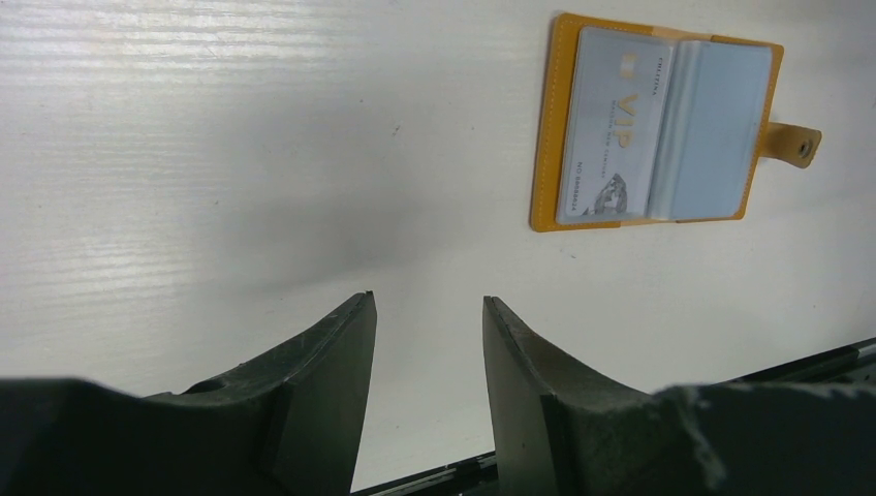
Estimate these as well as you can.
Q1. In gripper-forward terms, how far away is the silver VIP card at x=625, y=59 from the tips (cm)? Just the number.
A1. 13.0

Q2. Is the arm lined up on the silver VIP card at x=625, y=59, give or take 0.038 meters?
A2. No.

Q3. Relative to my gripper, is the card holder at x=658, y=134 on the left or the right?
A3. right

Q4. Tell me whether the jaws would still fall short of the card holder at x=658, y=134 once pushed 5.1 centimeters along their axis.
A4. Yes.

